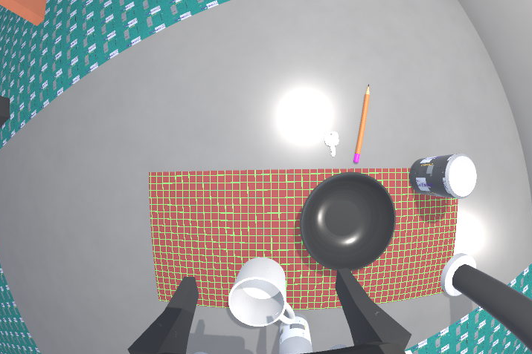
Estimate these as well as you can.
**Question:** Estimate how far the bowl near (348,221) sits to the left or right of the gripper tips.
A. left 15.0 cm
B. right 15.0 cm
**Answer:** B. right 15.0 cm

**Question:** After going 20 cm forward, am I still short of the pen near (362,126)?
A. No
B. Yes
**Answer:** B. Yes

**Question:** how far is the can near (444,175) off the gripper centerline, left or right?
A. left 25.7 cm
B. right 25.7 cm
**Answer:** B. right 25.7 cm

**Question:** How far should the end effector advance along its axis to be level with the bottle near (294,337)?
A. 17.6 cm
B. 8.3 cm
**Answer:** A. 17.6 cm

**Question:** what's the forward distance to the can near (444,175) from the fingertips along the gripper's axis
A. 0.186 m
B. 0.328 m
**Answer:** A. 0.186 m

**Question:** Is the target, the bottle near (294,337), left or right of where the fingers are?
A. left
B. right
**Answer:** B. right

